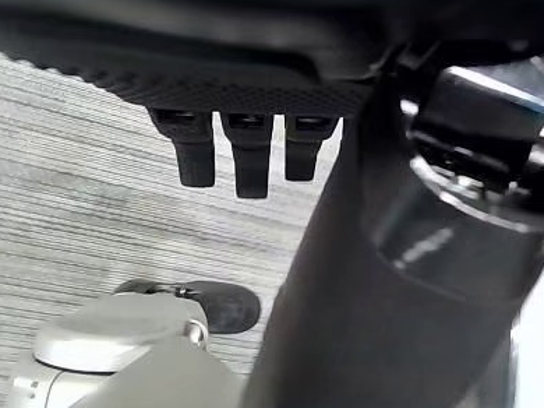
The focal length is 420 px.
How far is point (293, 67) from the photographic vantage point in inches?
2.44

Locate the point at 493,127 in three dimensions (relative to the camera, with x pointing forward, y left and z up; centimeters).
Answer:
(6.1, -3.3, 1.1)

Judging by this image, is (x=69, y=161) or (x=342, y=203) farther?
(x=69, y=161)

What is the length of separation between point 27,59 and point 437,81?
0.06 m

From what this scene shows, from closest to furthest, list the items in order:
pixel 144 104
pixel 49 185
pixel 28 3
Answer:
pixel 28 3
pixel 144 104
pixel 49 185

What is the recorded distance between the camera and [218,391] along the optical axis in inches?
8.99

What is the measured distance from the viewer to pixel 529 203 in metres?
0.06

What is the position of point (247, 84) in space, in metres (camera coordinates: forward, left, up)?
(0.070, 0.004, 0.020)

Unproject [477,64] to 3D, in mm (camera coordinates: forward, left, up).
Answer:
(57, -29, 20)

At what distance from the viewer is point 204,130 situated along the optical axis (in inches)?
5.25

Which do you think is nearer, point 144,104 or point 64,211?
point 144,104

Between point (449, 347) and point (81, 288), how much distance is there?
0.62 meters

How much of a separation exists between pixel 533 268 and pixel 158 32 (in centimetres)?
6.1

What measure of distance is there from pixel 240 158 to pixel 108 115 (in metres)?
0.52

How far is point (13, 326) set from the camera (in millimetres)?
593

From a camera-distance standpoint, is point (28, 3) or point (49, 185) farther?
point (49, 185)

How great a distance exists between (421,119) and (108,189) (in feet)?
2.01

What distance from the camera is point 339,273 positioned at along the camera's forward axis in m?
0.07

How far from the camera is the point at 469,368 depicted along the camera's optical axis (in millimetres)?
67

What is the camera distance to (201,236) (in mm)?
639

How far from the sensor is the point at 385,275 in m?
0.06

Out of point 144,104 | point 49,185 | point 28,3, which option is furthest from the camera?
point 49,185

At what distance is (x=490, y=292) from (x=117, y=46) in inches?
2.47
